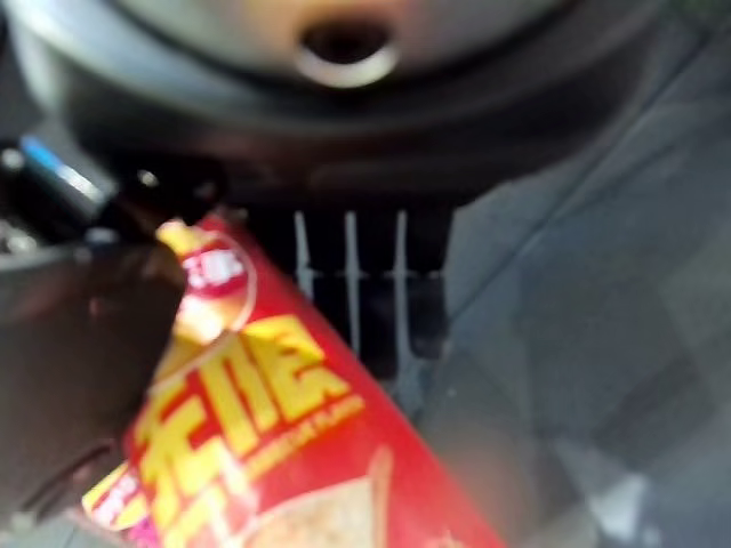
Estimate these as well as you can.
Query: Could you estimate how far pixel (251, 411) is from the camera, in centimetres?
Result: About 6.6 cm.
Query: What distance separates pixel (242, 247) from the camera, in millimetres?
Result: About 84 mm.
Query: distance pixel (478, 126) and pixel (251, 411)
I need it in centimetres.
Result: About 6.4 cm.
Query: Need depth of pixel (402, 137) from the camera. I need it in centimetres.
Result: About 5.4 cm.
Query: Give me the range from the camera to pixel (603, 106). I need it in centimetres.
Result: About 5.4 cm.
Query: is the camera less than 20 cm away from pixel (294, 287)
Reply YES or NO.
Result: YES.
